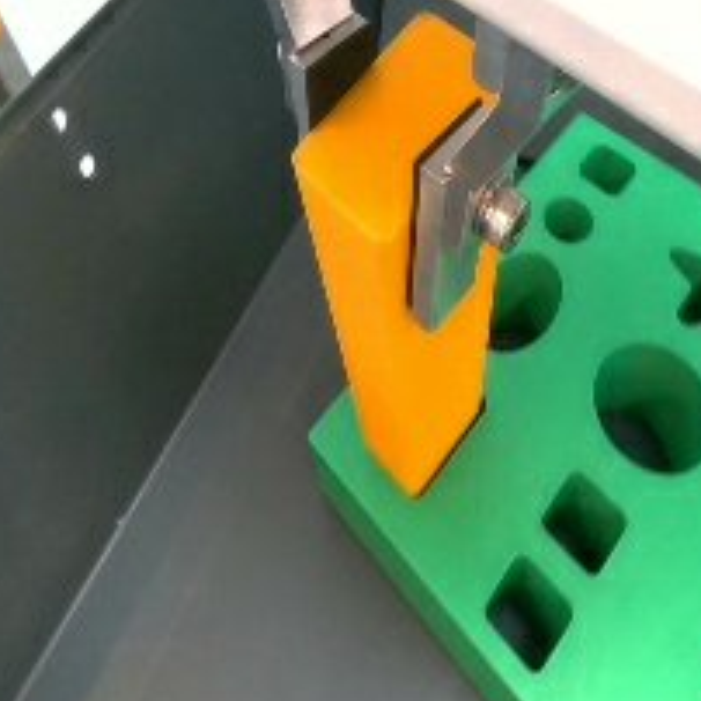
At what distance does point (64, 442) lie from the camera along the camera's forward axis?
27.2cm

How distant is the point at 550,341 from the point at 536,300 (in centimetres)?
4.5

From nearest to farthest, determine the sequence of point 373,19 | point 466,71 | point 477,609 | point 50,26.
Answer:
point 466,71 < point 477,609 < point 50,26 < point 373,19

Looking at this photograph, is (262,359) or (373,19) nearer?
(262,359)

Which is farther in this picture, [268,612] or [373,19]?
[373,19]

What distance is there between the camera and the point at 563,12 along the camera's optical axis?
0.074m

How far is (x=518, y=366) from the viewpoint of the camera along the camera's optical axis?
0.865ft

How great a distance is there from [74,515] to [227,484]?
3.12 inches

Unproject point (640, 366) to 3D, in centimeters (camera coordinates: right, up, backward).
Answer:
(14.8, -0.6, -27.3)

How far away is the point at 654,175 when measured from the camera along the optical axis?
308 mm

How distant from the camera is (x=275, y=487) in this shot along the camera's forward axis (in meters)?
0.304

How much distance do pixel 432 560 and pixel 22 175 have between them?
219 mm

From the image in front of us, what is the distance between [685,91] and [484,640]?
18.4 centimetres

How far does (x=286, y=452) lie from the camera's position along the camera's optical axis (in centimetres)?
31.2

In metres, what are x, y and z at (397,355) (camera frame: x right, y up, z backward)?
(0.013, -0.001, -0.148)

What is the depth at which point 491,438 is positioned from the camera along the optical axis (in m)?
0.249

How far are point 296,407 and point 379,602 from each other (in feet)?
0.325

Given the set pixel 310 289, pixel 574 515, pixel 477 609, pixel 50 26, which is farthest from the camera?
pixel 310 289

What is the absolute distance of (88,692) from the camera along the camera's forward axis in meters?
0.267

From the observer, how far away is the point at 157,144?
11.46 inches

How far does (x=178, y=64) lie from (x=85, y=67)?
2.09 inches

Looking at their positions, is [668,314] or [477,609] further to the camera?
[668,314]

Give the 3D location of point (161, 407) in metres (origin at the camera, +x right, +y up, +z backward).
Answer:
(-0.111, -0.025, -0.318)
